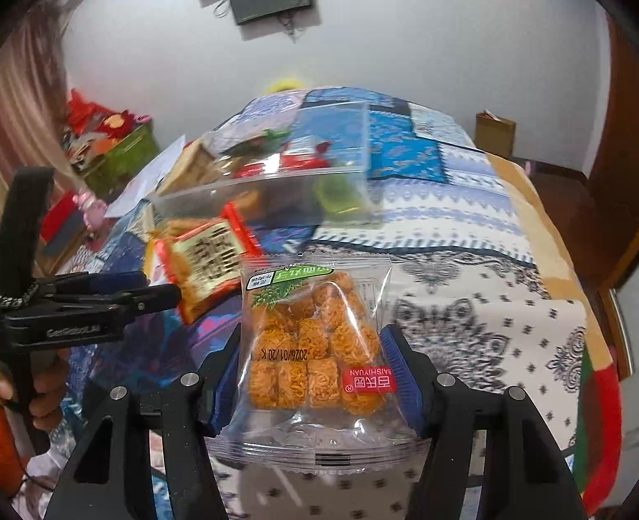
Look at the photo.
Any idea how far the surface at x=421, y=471 is from the cardboard box located at x=495, y=133? A rough figure will do. Approximately 129cm.
Is the surface at x=197, y=257 or the cardboard box located at x=495, y=133 the nearer one? The surface at x=197, y=257.
What's the 3D distance the surface at x=366, y=402 to the surface at x=268, y=57? A rough figure will do. Approximately 147cm.
What's the length of the vector from the surface at x=310, y=293 to the surface at x=197, y=257? A rough figure will do. Approximately 13cm.
Estimate depth: the surface at x=310, y=293. A rough figure will do. Approximately 11cm.
